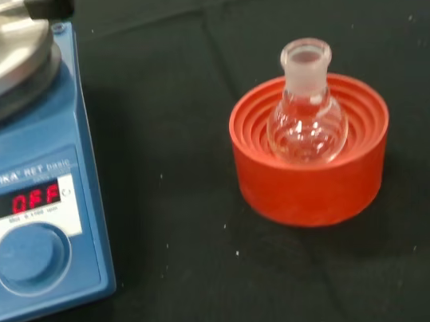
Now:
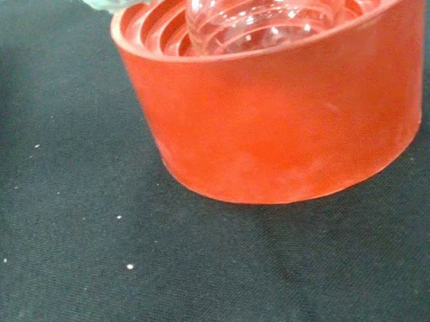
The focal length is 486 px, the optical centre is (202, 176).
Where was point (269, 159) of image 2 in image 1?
[307, 208]
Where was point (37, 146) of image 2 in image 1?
[161, 175]
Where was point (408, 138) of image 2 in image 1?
[372, 197]
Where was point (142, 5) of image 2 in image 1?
[240, 113]
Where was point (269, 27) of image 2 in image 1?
[310, 140]
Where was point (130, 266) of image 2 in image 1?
[237, 253]
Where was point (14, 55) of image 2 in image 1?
[121, 95]
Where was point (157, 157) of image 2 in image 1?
[240, 191]
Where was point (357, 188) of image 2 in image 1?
[346, 221]
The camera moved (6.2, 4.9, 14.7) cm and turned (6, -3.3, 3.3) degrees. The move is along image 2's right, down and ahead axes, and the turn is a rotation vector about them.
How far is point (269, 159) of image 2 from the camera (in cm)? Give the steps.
Match in image 1: (307, 208)
Lens distortion: small
Without the rotation = (307, 208) rotated by (-6, 3.3, -3.3) degrees = (341, 253)
Disparity in y = 253 - 159 = 94 px
Pixels from centre = 253 - 176 = 77 px
Depth = (focal length * move down - pixels from centre * move ahead) / disparity = (486 * 4.9 - 77 * 14.7) / 94 = (2381.4 - 1131.9) / 94 = 1249.5 / 94 = 13.3 cm
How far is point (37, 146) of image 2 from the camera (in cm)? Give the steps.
Match in image 1: (161, 175)
Lens distortion: small
Without the rotation = (161, 175) rotated by (-6, 3.3, -3.3) degrees = (190, 228)
Disparity in x = 190 - 37 = 153 px
Pixels from centre = 190 - 202 = -12 px
Depth = (focal length * move right - pixels from centre * move ahead) / disparity = (486 * 6.2 - (-12) * 14.7) / 153 = (3013.2 - (-176.4)) / 153 = 3189.6 / 153 = 20.8 cm
